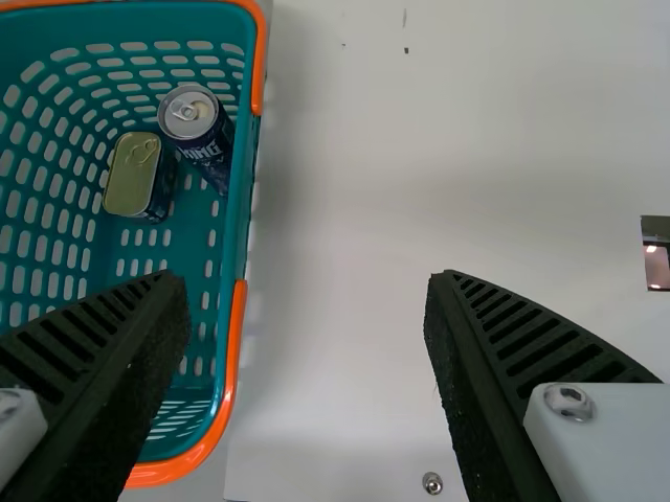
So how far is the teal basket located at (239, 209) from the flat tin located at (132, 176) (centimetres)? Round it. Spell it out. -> twenty-five centimetres
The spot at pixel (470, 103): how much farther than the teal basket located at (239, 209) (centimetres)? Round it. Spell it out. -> eight centimetres
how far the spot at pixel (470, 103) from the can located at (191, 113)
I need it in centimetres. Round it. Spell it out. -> twenty-four centimetres
